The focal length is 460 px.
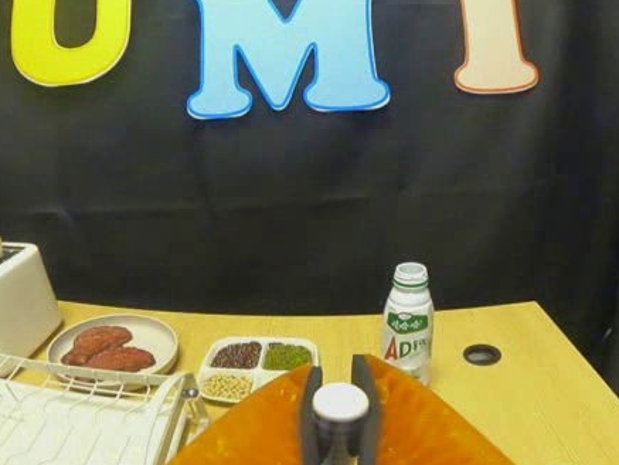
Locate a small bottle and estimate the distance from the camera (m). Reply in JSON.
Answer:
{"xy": [408, 322], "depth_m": 0.487}

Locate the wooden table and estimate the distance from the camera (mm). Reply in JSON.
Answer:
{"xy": [557, 418], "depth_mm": 449}

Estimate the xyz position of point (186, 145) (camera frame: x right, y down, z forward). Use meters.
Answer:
(-0.209, -0.163, 0.748)

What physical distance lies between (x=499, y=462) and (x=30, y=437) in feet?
1.81

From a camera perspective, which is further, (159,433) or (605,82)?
(605,82)

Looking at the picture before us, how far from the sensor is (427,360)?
51.9 centimetres

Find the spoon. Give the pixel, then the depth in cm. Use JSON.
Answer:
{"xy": [340, 403], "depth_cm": 11.1}

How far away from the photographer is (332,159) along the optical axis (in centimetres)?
76.1

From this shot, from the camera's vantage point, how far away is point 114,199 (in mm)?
778

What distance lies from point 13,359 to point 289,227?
516 mm

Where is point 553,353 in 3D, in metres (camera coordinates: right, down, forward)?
(0.342, 0.210, 0.581)

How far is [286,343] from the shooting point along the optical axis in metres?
0.65

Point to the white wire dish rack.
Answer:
(19,426)

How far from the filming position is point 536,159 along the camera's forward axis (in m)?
0.76

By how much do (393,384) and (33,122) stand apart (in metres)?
0.85

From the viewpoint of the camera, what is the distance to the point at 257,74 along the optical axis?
0.71m

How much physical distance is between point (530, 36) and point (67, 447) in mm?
982

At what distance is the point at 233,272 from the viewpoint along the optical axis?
2.718ft

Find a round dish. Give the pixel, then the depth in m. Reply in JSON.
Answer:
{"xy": [114, 343], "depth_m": 0.638}

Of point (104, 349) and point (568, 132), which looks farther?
point (568, 132)

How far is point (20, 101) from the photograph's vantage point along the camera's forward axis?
709 mm

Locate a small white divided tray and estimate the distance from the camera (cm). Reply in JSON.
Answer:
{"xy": [247, 362], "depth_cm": 60.5}

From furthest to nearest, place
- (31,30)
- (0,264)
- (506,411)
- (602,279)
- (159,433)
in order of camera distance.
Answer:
(602,279)
(31,30)
(0,264)
(506,411)
(159,433)
